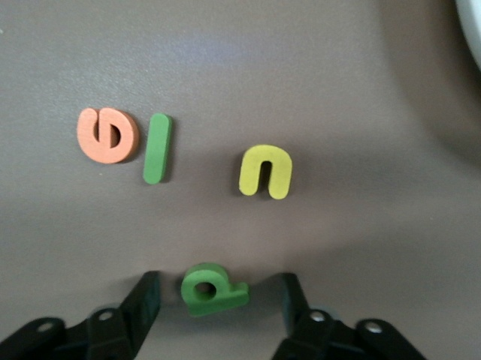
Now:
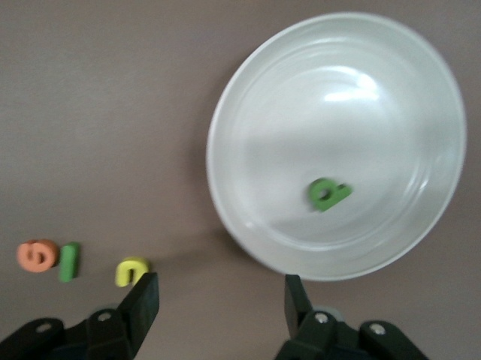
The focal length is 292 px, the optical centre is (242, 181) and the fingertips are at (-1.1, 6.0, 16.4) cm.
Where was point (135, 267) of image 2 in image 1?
[273, 159]
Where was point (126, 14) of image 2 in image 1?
out of view
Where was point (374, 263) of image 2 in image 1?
out of view
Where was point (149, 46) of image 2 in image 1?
out of view
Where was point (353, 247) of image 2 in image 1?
out of view
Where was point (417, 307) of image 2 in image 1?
out of view
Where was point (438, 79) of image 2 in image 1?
out of view
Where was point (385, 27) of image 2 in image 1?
out of view
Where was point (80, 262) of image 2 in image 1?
[174, 152]
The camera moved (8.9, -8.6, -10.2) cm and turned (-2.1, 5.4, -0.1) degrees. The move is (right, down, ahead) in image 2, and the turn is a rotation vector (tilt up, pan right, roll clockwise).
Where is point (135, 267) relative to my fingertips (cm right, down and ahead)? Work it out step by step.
Match in image 1: (273, 159)
Lens distortion: small
Without the rotation = (273, 159) rotated by (2.1, -5.4, 0.1) degrees = (245, 148)
Disparity in y = 148 - 267 = -119 px
Pixels from centre = 148 - 181 = -33 px
Depth = (focal length × move down - pixels from centre × move ahead) / disparity = (292 × (-8.6) - (-33) × (-10.2)) / (-119) = (-2511.2 - 336.6) / (-119) = -2847.8 / (-119) = 23.9 cm
Right of the camera ≈ -8.8 cm
Down from the camera ≈ 7.2 cm
Offset = (right, down, depth) - fingertips = (-8.8, 7.2, 23.9) - (-1.1, 6.0, 16.4) = (-7.7, 1.2, 7.5) cm
Between the fingers? no
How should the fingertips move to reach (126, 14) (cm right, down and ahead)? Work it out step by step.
Match in image 1: out of view, so can't triangulate
Depth by eye ≈ 20.5 cm
Right of the camera ≈ -8.2 cm
Down from the camera ≈ -11.9 cm
Offset = (right, down, depth) - fingertips = (-8.2, -11.9, 20.5) - (-1.1, 6.0, 16.4) = (-7.1, -17.9, 4.1) cm
Between the fingers? no
